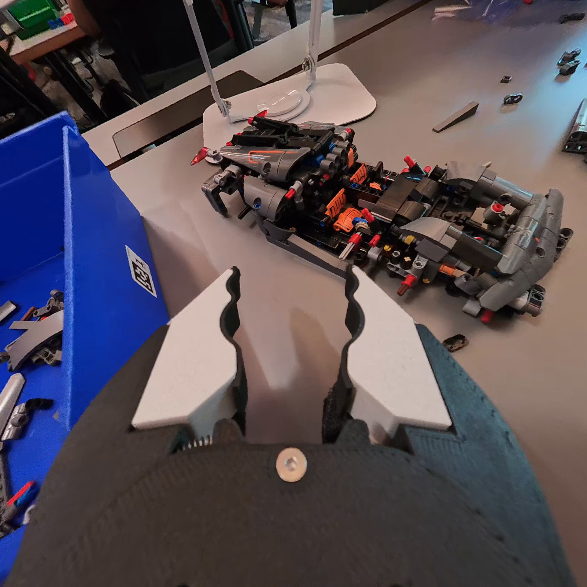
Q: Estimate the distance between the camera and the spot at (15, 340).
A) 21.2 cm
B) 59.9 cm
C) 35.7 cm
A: A
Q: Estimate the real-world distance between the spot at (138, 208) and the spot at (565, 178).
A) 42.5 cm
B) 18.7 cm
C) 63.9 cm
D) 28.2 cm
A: A
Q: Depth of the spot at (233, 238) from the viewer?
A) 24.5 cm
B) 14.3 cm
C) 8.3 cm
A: A
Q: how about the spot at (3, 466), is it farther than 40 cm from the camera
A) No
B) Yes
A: A
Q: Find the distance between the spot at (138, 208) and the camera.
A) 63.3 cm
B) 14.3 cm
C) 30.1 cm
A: C
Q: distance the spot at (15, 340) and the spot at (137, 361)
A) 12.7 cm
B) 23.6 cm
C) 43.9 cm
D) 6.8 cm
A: B
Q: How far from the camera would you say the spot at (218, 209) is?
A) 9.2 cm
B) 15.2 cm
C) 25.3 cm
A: C
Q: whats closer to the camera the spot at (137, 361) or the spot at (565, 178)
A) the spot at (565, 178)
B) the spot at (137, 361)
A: B
